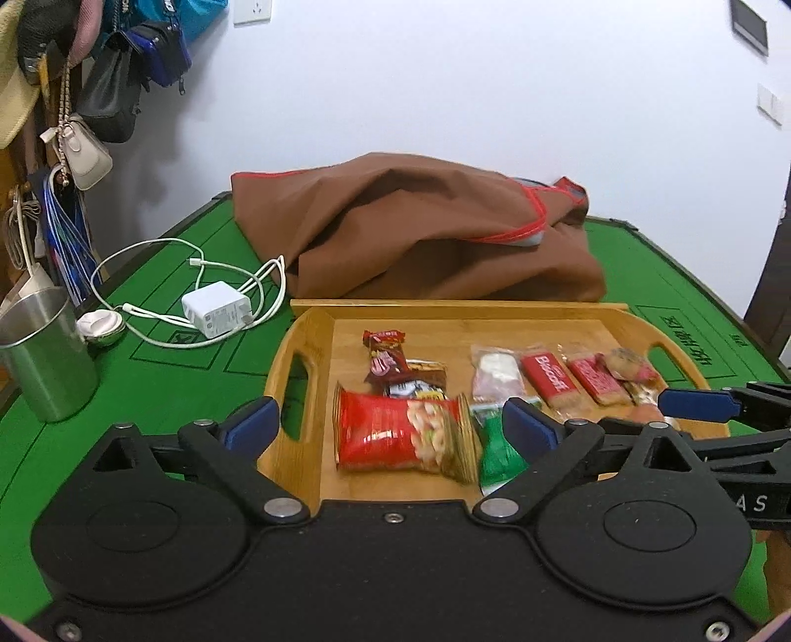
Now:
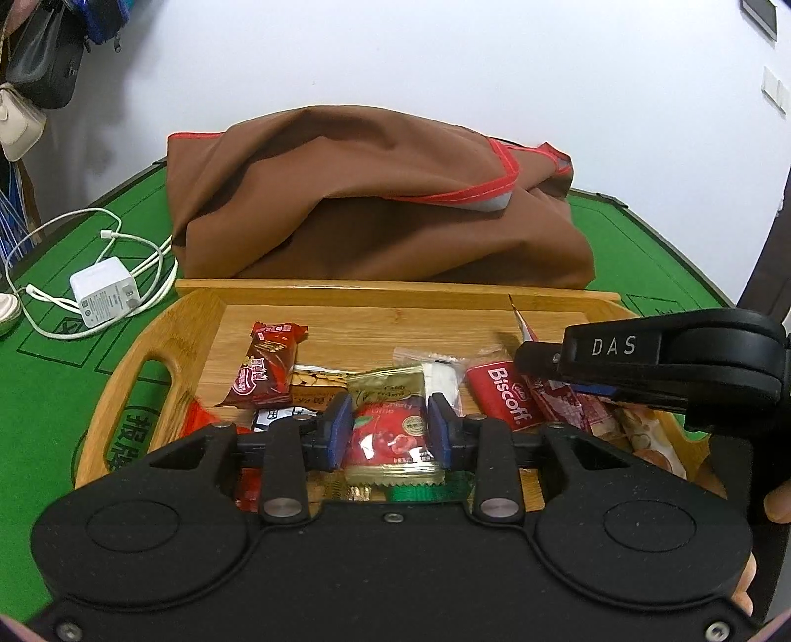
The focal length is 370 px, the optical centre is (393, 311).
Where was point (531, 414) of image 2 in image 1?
[567, 385]
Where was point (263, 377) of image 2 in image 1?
[392, 362]
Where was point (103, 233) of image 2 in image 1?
[191, 261]
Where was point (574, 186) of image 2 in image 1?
[590, 214]
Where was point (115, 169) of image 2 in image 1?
[171, 202]
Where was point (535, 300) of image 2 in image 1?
[563, 310]
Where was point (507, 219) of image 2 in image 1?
[541, 251]
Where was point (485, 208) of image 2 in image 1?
[525, 244]
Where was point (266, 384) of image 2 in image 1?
[395, 367]
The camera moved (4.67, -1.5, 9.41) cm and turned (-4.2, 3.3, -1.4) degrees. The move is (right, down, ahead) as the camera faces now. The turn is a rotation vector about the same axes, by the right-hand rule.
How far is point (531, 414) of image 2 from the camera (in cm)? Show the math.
Match in image 1: (567, 385)
Lens distortion: too large to triangulate
Depth by eye: about 19.1 cm
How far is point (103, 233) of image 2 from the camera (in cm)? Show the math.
Match in image 1: (191, 261)
Lens distortion: too large to triangulate
Depth by eye: about 33.1 cm
